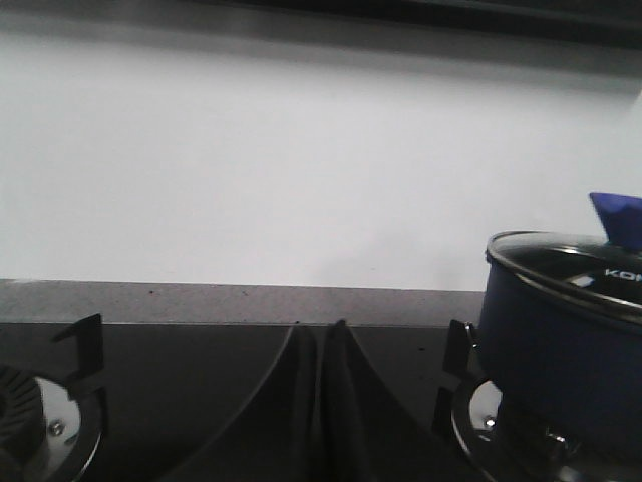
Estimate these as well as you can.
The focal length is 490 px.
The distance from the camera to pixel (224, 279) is 57 centimeters.
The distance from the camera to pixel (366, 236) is 58 centimeters.
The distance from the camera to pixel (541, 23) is 47 centimeters.
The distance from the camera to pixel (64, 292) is 53 centimeters.
